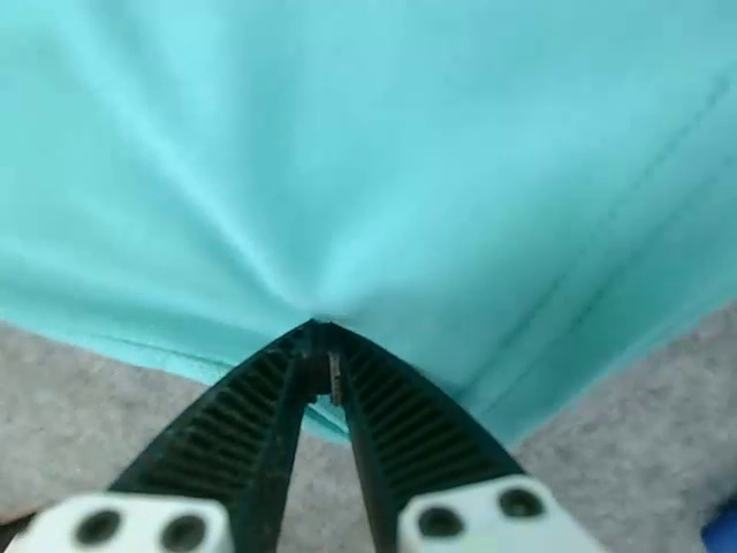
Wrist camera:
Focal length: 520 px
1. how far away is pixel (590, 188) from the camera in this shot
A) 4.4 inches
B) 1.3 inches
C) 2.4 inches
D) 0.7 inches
A
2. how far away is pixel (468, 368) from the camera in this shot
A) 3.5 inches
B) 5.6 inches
B
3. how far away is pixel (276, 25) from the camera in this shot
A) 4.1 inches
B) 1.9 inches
A
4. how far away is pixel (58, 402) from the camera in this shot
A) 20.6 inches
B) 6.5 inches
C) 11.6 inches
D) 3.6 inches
B
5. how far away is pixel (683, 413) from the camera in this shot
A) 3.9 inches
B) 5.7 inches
B
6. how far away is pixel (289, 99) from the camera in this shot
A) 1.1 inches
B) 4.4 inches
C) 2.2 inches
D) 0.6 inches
B
